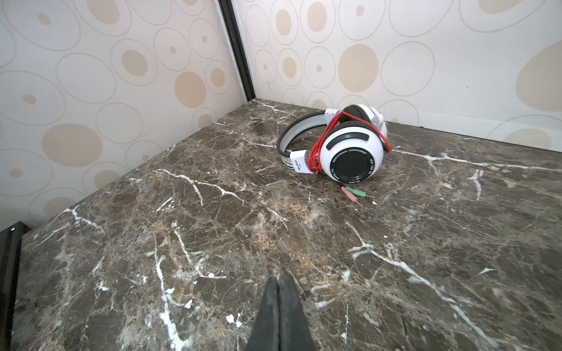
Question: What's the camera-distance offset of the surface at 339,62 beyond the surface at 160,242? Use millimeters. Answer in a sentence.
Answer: How much farther the surface at 339,62 is than the surface at 160,242 from the camera: 180 millimetres.

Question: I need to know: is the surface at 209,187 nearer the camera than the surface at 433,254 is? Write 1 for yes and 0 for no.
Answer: 0

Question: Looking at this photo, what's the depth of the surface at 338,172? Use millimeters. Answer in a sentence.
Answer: In camera coordinates, the surface at 338,172 has a depth of 319 millimetres.

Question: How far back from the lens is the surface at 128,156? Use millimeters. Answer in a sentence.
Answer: The z-distance from the camera to the surface at 128,156 is 582 millimetres.

